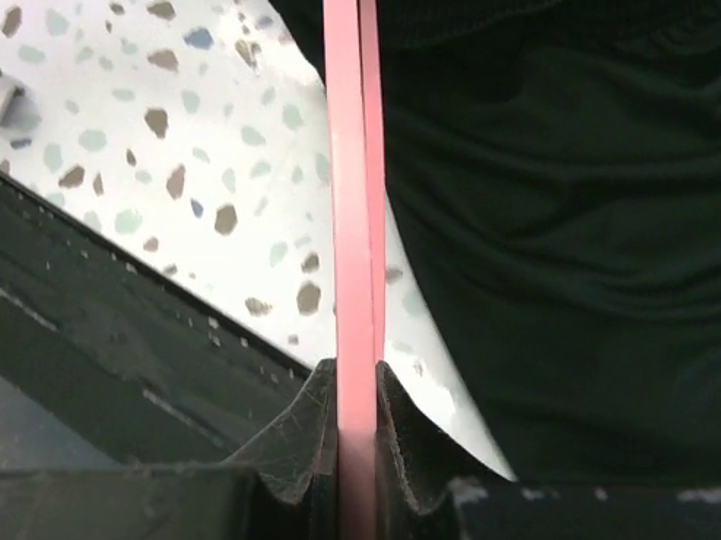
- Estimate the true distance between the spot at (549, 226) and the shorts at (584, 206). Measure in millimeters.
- Approximately 20 millimeters.
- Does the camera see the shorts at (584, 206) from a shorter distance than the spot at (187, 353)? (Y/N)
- Y.
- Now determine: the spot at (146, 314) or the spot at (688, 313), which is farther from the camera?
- The spot at (146, 314).
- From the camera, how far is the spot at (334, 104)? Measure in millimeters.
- Approximately 108 millimeters.
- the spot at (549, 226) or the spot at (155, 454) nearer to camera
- The spot at (549, 226).
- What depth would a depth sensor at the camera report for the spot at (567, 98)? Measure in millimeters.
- Approximately 301 millimeters.
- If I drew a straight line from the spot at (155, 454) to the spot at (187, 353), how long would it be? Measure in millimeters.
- Approximately 67 millimeters.
